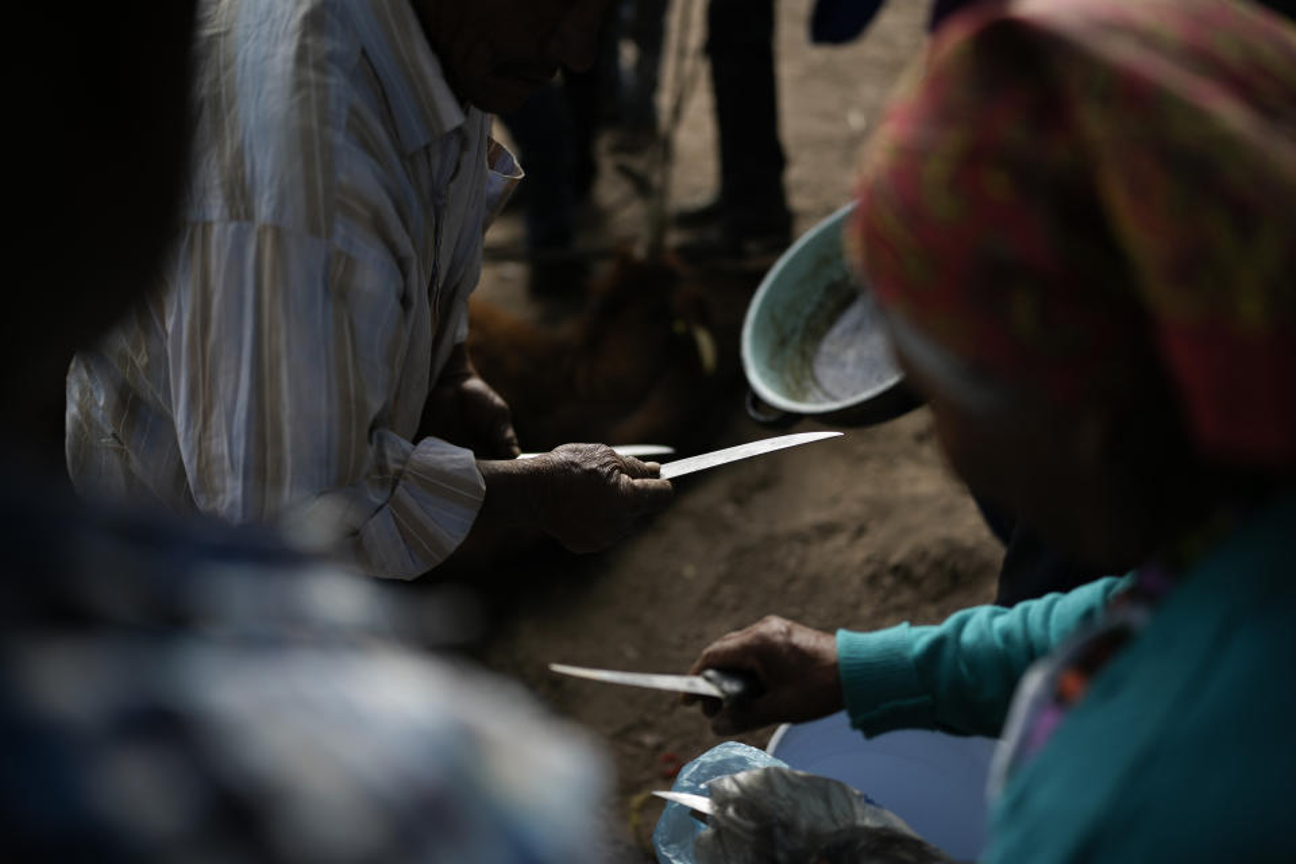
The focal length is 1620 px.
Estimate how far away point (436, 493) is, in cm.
136.0
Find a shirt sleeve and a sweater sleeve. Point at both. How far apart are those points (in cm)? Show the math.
Shirt sleeve: pixel (312, 398), depth ≈ 125.7 cm
Sweater sleeve: pixel (956, 663), depth ≈ 124.8 cm
Offset across the image ≈ 53.7 cm
Depth offset = 125.7 − 124.8 = 0.9 cm
Distance = √(offset across the image² + depth offset²) = √(53.7² + 0.9²) = 53.7 cm
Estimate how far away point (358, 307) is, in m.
1.266
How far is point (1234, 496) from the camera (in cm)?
95.0
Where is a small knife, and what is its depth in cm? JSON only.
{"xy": [668, 682], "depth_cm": 124.7}
